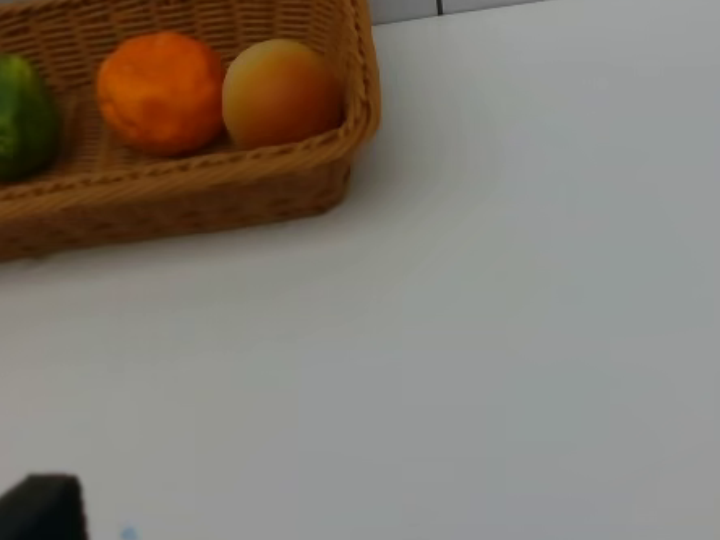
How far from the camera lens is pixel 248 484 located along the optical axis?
1.459 ft

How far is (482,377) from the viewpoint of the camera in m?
0.47

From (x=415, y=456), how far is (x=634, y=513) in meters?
0.10

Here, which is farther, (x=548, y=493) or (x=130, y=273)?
(x=130, y=273)

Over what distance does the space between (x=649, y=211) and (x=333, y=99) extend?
0.18 metres

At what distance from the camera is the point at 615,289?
1.606 feet

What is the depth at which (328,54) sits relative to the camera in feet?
2.02

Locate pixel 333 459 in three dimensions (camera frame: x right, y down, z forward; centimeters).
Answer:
(-1.2, 8.6, 44.7)

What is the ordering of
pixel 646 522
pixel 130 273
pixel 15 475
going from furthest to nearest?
pixel 130 273
pixel 15 475
pixel 646 522

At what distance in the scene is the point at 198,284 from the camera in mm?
537

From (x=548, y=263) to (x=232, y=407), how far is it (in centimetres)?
17.8

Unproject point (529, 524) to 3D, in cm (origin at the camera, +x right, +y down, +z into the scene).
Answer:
(7.1, 10.7, 41.0)

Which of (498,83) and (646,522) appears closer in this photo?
(646,522)

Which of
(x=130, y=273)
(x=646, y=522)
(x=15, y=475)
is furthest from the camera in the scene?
(x=130, y=273)

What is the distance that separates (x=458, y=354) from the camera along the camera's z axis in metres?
0.48

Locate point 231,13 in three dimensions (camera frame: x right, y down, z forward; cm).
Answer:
(-8.2, -16.4, 63.1)

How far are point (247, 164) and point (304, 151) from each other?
0.095 ft

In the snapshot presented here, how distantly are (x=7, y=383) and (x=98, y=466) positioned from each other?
3.13 inches

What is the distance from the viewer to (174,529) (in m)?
0.43

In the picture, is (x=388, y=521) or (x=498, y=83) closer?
(x=388, y=521)

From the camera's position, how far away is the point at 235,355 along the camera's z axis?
1.633 ft

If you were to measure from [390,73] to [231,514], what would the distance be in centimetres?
32.6

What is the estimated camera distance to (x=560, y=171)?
556 mm
